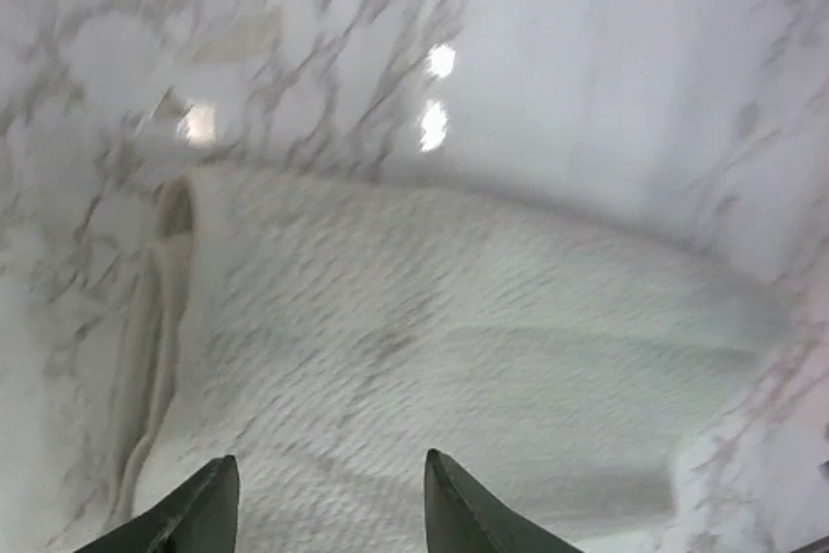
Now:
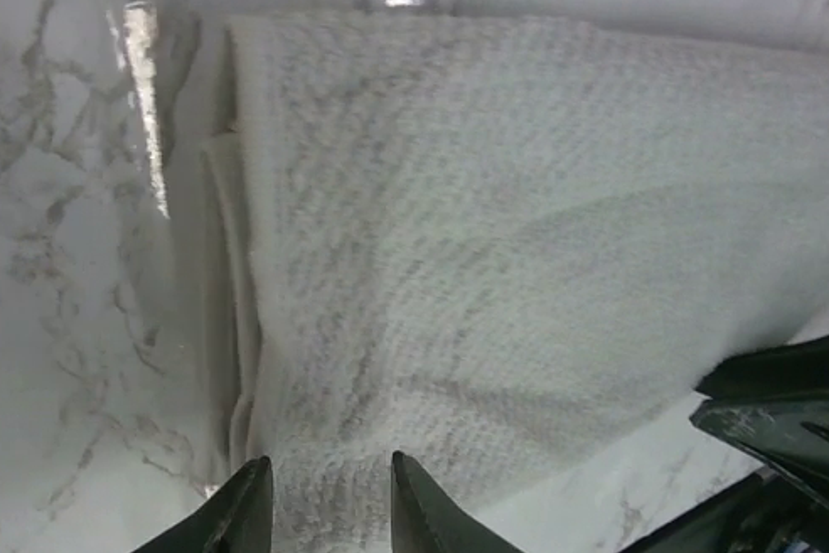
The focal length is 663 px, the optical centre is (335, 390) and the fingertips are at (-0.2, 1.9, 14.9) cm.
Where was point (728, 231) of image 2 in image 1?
[603, 376]
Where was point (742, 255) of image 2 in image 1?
[616, 401]
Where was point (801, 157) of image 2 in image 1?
[657, 321]
